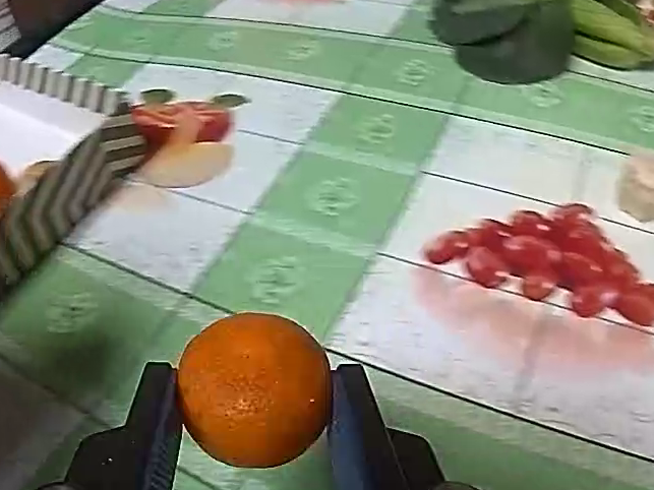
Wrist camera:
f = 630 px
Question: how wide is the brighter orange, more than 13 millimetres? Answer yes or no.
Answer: Yes.

